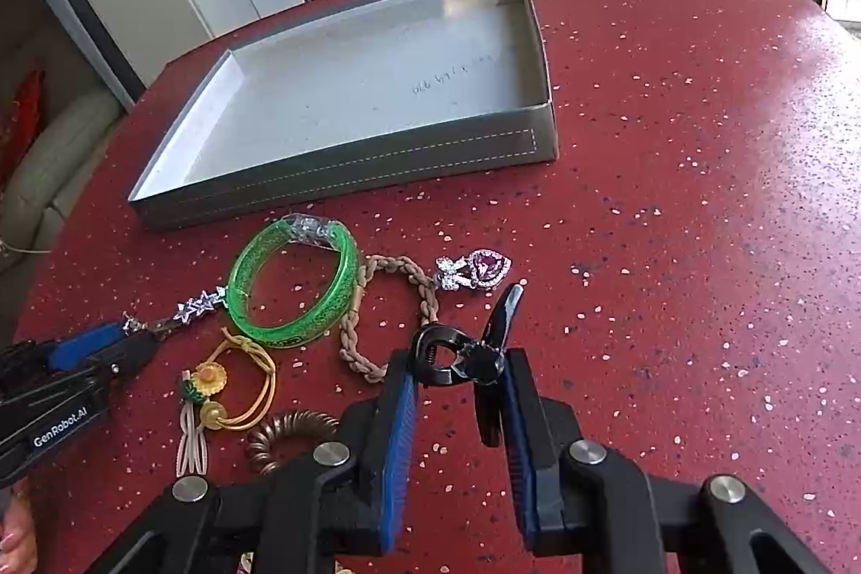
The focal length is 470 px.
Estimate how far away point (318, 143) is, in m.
0.293
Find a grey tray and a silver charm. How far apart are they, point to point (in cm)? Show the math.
Grey tray: at (419, 82), depth ≈ 30.6 cm
Silver charm: at (477, 271), depth ≈ 20.0 cm
Gap across the image ≈ 12.7 cm
Depth gap = 30.6 - 20.0 = 10.6 cm
Straight-line distance = sqrt(gap across the image^2 + depth gap^2) = sqrt(12.7^2 + 10.6^2) = 16.5 cm
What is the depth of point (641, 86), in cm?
25.6
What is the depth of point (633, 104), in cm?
24.9
